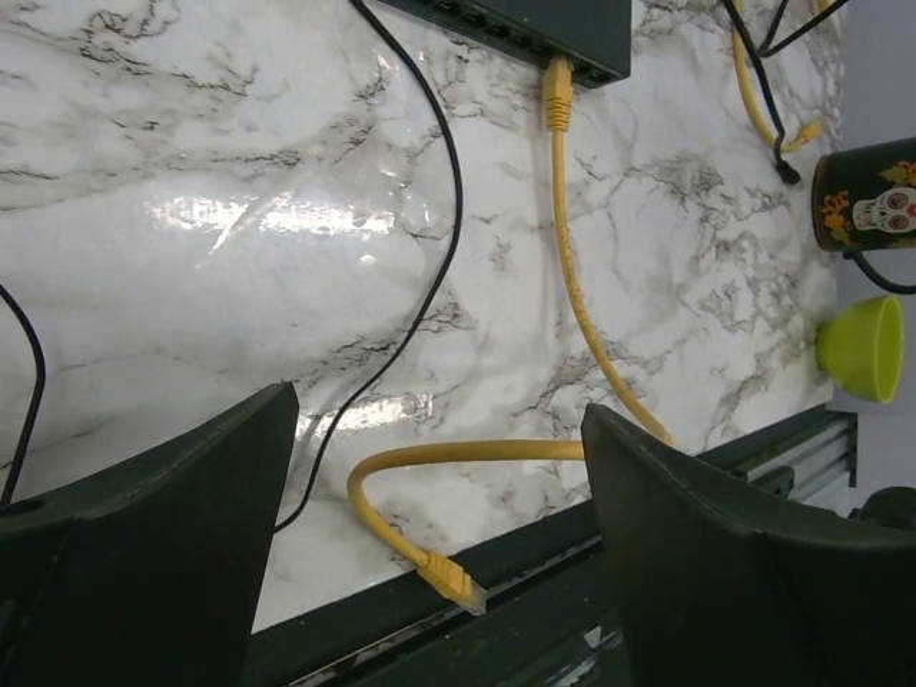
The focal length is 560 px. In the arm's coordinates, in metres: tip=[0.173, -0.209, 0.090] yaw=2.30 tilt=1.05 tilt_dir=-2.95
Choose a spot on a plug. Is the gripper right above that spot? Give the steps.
Plug: pixel (557, 89)
Where the gripper would land: (303, 395)
Offset right in the image ≈ 0.124 m
Offset up in the image ≈ 0.140 m
Image right, in the arm's axes = (cos(yaw), sin(yaw)) = (cos(2.30), sin(2.30)) = (-0.666, 0.746)
Image up, in the arm's axes = (-sin(yaw), cos(yaw)) = (-0.746, -0.666)
Move = offset right × image right + offset up × image up = 0.124 × (-0.666, 0.746) + 0.140 × (-0.746, -0.666) = (-0.187, -0.001) m
New position = tip + move = (0.173, -0.209) + (-0.187, -0.001) = (-0.014, -0.210) m
Length of the move = √((-0.187)² + (-0.001)²) = 0.187 m
Lined up (within 0.02 m)? 0.187 ≥ 0.02, so no
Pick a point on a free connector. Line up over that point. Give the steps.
Free connector: pixel (451, 580)
Where the gripper would land: (303, 395)
Offset right in the image ≈ 0.064 m
Offset up in the image ≈ -0.087 m
Image right, in the arm's axes = (cos(yaw), sin(yaw)) = (cos(2.30), sin(2.30)) = (-0.666, 0.746)
Image up, in the arm's axes = (-sin(yaw), cos(yaw)) = (-0.746, -0.666)
Move = offset right × image right + offset up × image up = 0.064 × (-0.666, 0.746) + (-0.087) × (-0.746, -0.666) = (0.022, 0.106) m
New position = tip + move = (0.173, -0.209) + (0.022, 0.106) = (0.195, -0.103) m
Length of the move = √(0.022² + 0.106²) = 0.108 m
Lined up before moving (within 0.02 m)? 0.108 ≥ 0.02, so no
